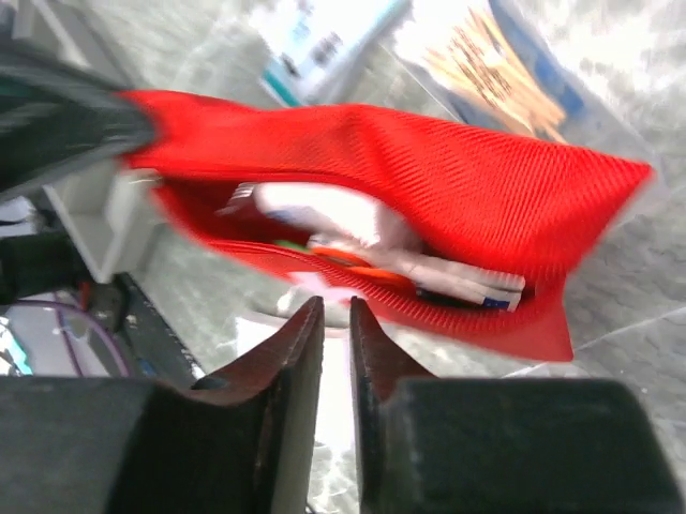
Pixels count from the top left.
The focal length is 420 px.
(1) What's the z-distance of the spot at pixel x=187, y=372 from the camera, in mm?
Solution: Around 367 millimetres.
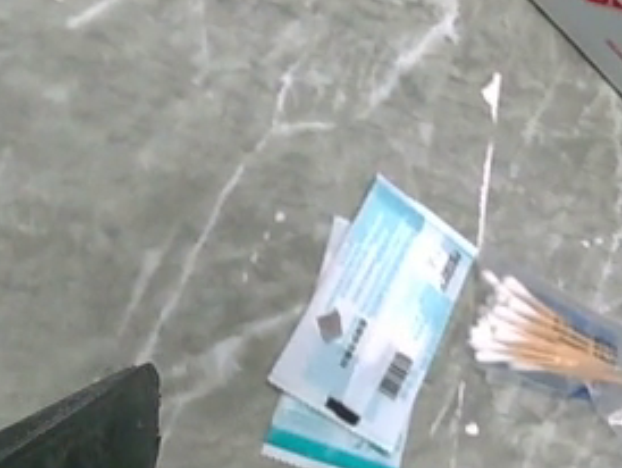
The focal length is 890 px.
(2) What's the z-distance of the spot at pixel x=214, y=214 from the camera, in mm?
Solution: Around 349 millimetres.
